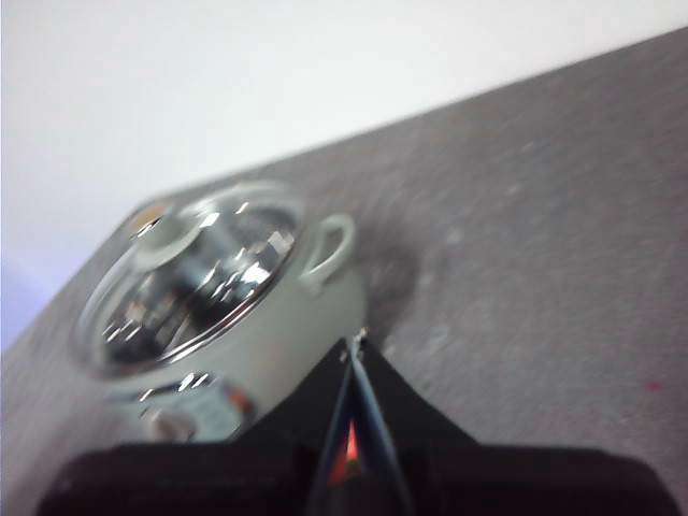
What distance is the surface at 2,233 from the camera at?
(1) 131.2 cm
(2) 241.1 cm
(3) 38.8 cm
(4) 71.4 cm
1
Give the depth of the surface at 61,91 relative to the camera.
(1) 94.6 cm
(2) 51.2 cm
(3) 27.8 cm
1
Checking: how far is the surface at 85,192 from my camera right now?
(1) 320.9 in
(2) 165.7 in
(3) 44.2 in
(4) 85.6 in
3
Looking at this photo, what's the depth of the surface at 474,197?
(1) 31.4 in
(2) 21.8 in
2
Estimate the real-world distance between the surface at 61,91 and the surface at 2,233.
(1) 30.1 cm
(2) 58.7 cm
2
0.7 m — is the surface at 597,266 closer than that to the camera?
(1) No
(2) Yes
2
